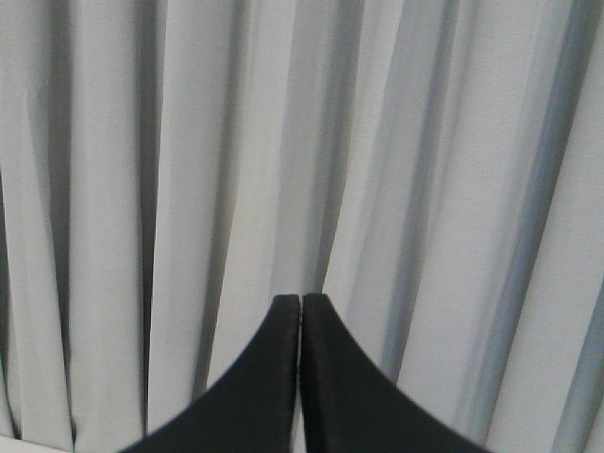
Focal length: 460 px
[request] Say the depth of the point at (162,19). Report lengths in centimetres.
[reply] 51
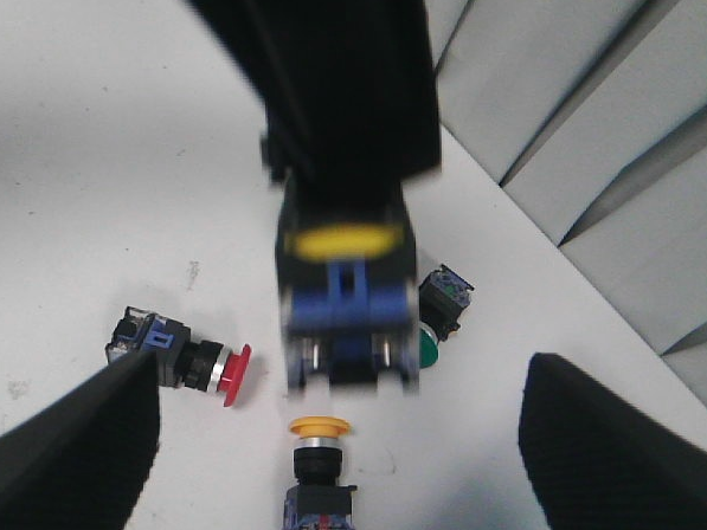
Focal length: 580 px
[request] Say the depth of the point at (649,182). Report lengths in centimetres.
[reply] 45
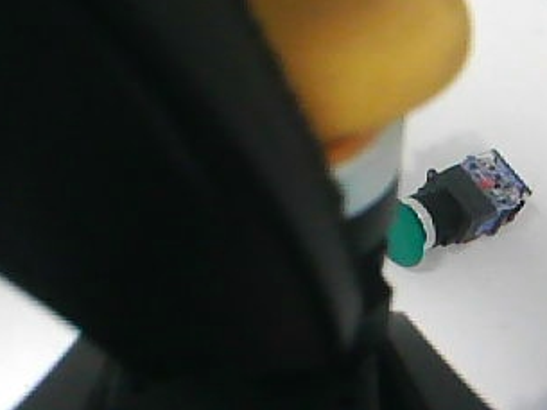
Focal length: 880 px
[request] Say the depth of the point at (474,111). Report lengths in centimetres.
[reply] 53
